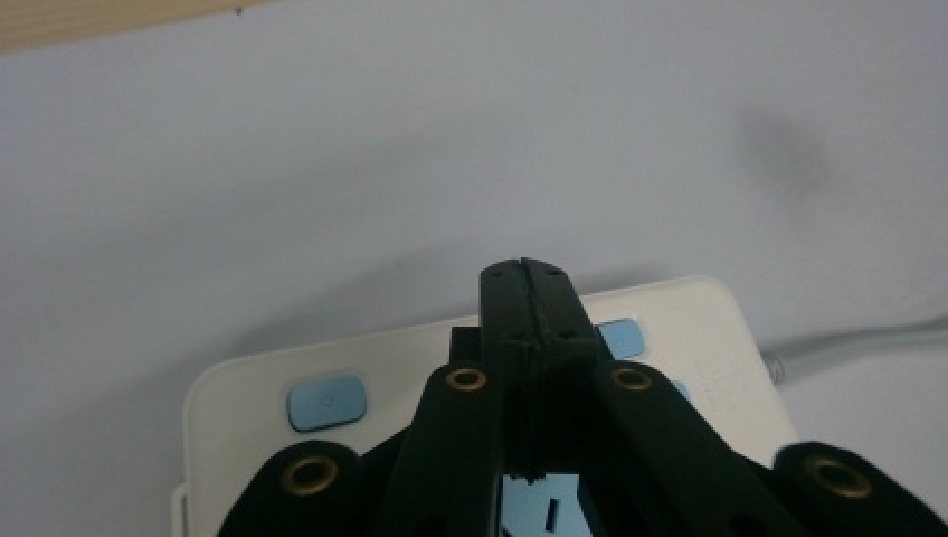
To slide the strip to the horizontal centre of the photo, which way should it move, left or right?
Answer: Left
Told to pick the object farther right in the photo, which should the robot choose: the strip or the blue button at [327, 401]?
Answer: The strip
